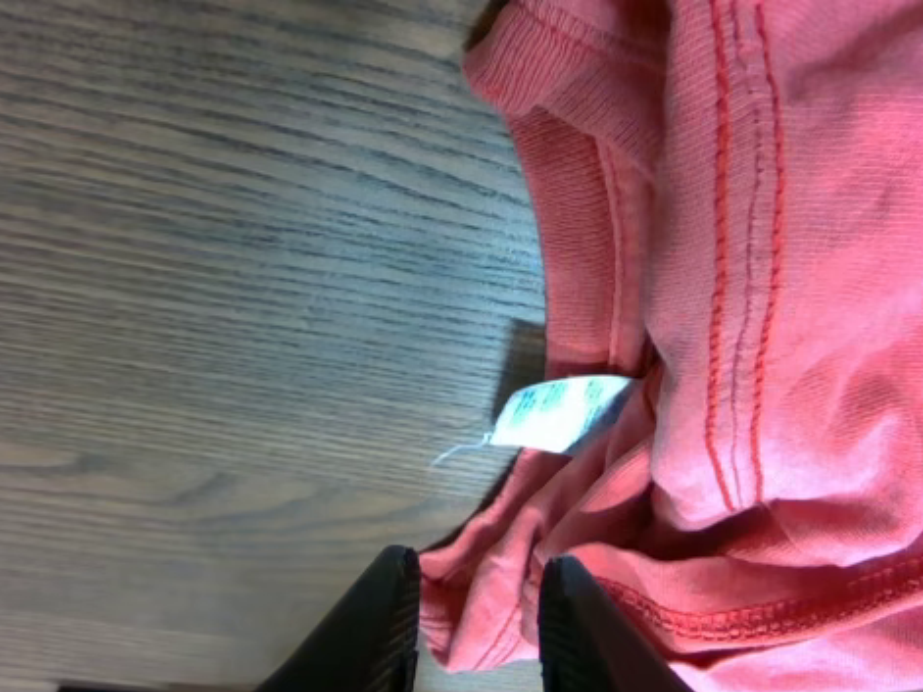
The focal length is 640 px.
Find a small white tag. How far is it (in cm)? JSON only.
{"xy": [557, 410], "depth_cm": 15.6}
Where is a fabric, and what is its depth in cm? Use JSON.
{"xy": [816, 167], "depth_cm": 8.9}
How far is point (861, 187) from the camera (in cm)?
9.0
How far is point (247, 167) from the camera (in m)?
0.119
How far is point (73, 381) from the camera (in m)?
0.160
